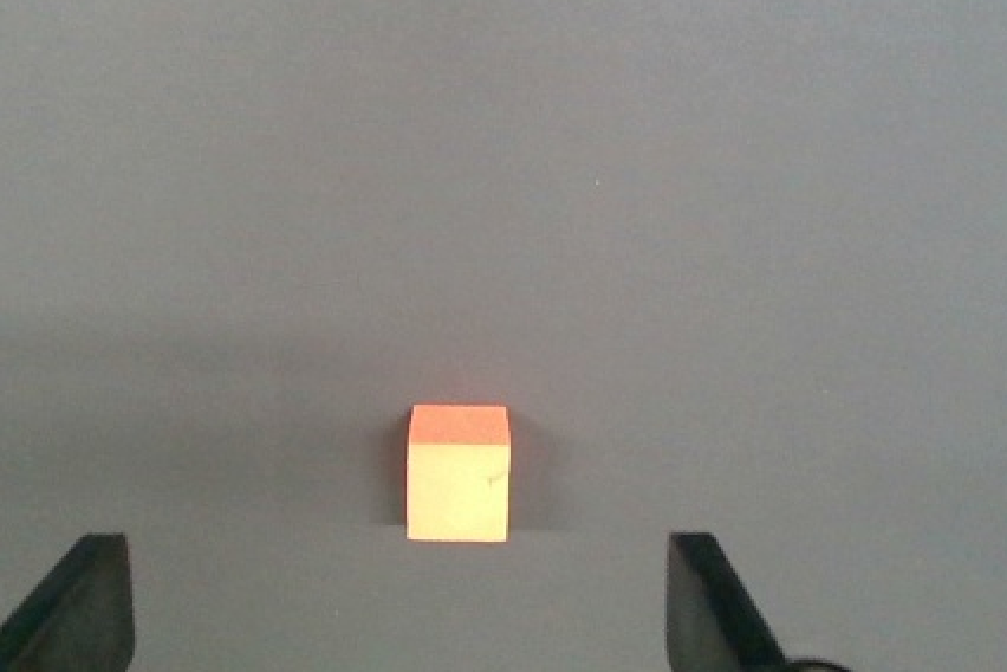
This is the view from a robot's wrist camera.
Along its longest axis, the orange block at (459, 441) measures 8.2 centimeters.
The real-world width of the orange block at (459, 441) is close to 5.8 centimeters.
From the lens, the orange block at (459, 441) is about 54.1 centimeters away.
